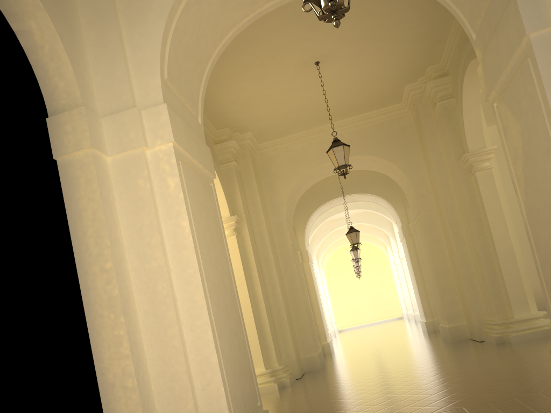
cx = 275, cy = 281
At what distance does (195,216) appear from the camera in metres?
5.15

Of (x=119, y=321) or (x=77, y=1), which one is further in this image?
(x=77, y=1)

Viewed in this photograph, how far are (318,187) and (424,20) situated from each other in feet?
29.2

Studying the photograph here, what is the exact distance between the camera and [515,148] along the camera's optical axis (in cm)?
532

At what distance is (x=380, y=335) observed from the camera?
69.5 ft

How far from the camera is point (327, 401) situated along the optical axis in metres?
8.09

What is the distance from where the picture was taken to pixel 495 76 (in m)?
5.30

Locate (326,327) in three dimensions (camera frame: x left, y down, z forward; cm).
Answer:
(-199, 180, 1840)

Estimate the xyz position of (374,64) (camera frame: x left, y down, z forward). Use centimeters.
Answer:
(-219, -480, 1040)

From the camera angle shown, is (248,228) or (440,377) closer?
(440,377)

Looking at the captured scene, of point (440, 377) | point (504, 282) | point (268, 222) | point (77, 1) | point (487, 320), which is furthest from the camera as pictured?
point (268, 222)

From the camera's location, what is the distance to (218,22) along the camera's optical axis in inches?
234

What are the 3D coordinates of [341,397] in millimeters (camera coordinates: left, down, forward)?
(-1146, 2010, 8196)

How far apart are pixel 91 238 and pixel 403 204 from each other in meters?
14.4

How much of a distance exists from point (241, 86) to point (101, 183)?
6.30m

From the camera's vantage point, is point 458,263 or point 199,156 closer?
point 199,156

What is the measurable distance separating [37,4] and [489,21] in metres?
4.66

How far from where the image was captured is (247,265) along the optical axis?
461 inches

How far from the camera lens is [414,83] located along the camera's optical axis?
11.8 meters

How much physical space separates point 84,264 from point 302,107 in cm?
860

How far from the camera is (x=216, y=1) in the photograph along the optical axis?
5627 mm

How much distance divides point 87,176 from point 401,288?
87.9ft

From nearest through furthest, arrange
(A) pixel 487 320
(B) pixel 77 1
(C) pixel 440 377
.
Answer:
(B) pixel 77 1
(C) pixel 440 377
(A) pixel 487 320
